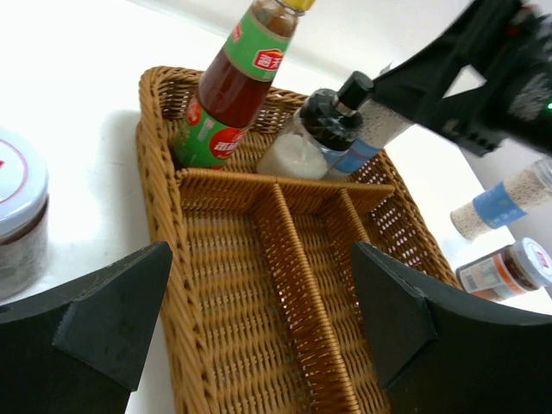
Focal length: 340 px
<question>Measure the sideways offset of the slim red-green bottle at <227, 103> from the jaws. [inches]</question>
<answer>left: 1.0in</answer>
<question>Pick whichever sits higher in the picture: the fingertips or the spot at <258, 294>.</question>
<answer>the fingertips</answer>
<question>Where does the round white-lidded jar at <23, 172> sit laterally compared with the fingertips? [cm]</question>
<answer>left: 11.5cm</answer>
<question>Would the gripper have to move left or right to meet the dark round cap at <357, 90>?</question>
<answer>right</answer>
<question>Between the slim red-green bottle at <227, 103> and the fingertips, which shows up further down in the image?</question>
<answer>the fingertips</answer>
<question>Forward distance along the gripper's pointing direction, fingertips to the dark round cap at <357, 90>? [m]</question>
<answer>roughly 0.171m</answer>
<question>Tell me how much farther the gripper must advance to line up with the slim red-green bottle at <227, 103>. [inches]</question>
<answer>roughly 5.3in</answer>
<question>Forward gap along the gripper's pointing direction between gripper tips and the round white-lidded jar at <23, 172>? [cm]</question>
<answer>roughly 3.5cm</answer>
